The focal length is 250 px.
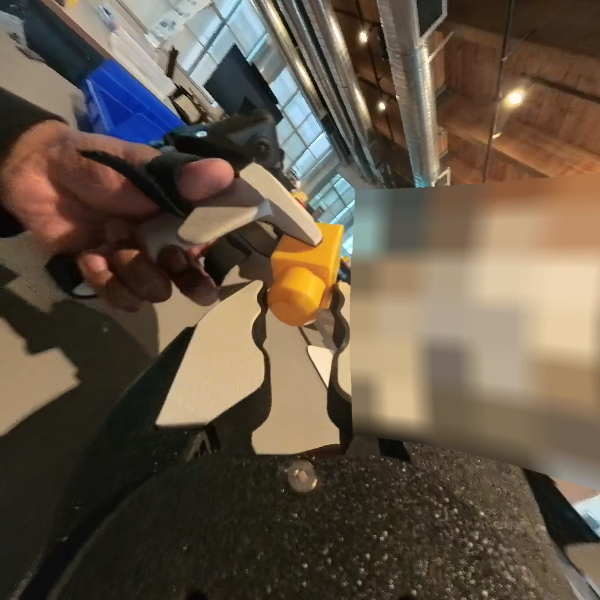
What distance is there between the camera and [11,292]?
7.02 inches

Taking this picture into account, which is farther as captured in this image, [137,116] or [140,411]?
[137,116]

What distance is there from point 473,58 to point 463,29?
0.73 m

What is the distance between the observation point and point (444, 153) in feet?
14.88

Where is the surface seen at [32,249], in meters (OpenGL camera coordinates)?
(-0.224, 0.042, -0.211)

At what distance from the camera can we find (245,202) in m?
0.13

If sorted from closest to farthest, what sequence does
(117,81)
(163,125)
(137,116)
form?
(137,116) → (117,81) → (163,125)

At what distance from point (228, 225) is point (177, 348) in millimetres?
69

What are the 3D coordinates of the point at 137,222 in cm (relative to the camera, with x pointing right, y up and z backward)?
(-10.4, 5.0, -16.1)

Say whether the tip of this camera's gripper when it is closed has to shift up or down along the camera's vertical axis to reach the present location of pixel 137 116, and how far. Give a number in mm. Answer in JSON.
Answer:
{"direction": "up", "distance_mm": 246}

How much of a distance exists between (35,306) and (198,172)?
17.0 cm

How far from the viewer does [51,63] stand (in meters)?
1.20

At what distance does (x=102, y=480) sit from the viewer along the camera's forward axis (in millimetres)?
51

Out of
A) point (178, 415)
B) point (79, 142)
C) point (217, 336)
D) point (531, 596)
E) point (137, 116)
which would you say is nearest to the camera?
point (531, 596)

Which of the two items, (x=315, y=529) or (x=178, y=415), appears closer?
(x=315, y=529)

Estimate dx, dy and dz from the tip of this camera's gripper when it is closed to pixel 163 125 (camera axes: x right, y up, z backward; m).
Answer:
(-0.291, 0.362, -0.394)

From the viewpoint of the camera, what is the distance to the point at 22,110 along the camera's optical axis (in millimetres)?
145

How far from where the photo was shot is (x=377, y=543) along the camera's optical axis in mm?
41

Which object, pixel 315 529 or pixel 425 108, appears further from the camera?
pixel 425 108

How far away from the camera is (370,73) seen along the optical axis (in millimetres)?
4267

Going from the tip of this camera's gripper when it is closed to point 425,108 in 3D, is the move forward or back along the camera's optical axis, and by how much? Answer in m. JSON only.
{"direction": "forward", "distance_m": 2.852}

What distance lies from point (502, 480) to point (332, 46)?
5.84 metres

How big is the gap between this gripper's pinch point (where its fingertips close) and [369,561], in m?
0.12

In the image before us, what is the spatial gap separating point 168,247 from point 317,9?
554.9 cm

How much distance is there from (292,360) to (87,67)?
74.01 inches

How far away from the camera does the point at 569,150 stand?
2.67m

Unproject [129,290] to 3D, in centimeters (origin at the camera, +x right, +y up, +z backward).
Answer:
(-10.7, 0.6, -15.8)
